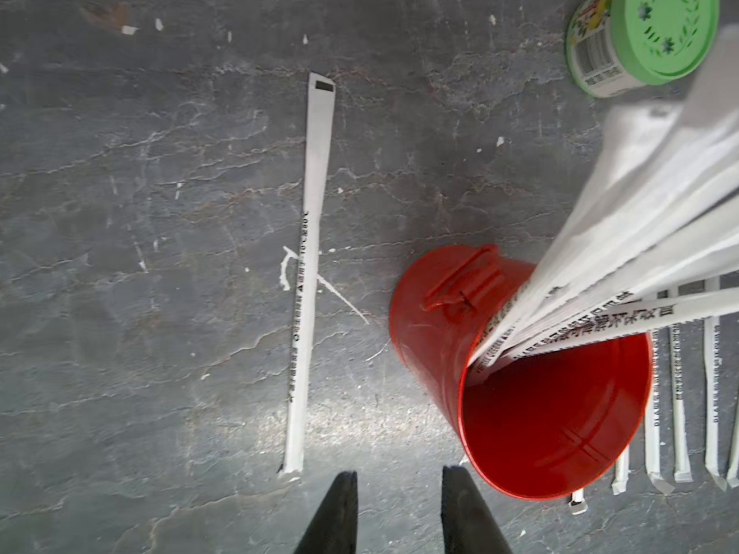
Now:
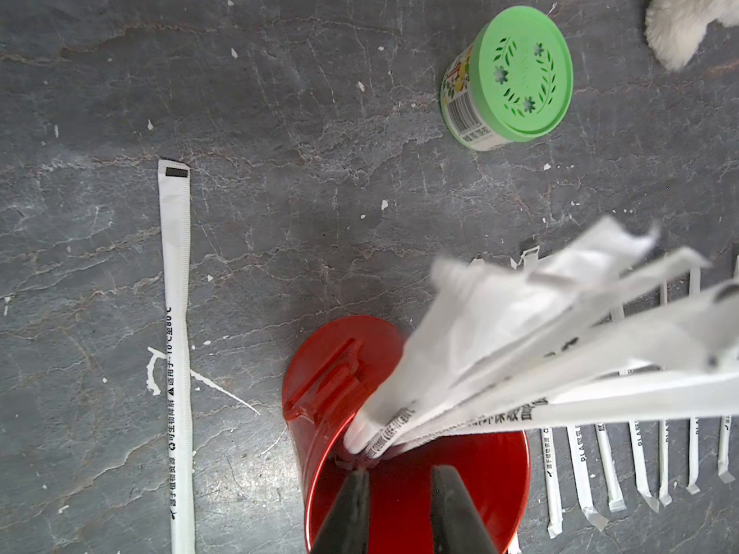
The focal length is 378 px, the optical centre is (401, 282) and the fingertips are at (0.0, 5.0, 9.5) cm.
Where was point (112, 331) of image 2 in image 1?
[257, 227]
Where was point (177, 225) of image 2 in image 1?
[320, 136]
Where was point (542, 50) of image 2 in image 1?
out of view
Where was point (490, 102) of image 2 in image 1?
[631, 38]
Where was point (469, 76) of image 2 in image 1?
[611, 11]
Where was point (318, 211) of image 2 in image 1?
[440, 139]
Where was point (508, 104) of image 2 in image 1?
[648, 42]
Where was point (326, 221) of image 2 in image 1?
[445, 151]
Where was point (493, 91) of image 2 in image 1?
[635, 27]
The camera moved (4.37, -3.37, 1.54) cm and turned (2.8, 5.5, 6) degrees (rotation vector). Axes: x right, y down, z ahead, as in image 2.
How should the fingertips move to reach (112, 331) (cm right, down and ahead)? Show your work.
Match in image 1: (257, 227)
Lens distortion: small
Without the rotation = (257, 227) rotated by (-2.8, -5.5, -6) degrees = (210, 262)
Shift in x = 210 - 112 = 98 px
Pixels from centre = 210 - 401 = -191 px
Depth = (focal length * move right - pixels from centre * move ahead) / shift = (378 * 4.37 - (-191) * 1.54) / 98 = (1651.86 - (-294.14)) / 98 = 1946 / 98 = 19.9 cm
Right of the camera: about -15.3 cm
Down from the camera: about 2.4 cm
From the fingertips = (right, down, depth) - fingertips = (-15.3, 2.4, 19.9) - (0.0, 5.0, 9.5) = (-15.3, -2.6, 10.4) cm
Between the fingers? no
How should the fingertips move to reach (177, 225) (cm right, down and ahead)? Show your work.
Match in image 1: (320, 136)
Lens distortion: small
Without the rotation = (320, 136) rotated by (-2.8, -5.5, -6) degrees = (269, 164)
Shift in x = 269 - 177 = 92 px
Pixels from centre = 269 - 401 = -132 px
Depth = (focal length * move right - pixels from centre * move ahead) / shift = (378 * 4.37 - (-132) * 1.54) / 92 = (1651.86 - (-203.28)) / 92 = 1855.14 / 92 = 20.2 cm
Right of the camera = (x - centre x) * depth / focal length = (177 - 401) * 20.2 / 378 = -12.0 cm
Down from the camera = (y - centre y) * depth / focal length = (225 - 282) * 20.2 / 378 = -3.0 cm
From the fingertips = (right, down, depth) - fingertips = (-12.0, -3.0, 20.2) - (0.0, 5.0, 9.5) = (-12.0, -8.0, 10.7) cm
Between the fingers? no
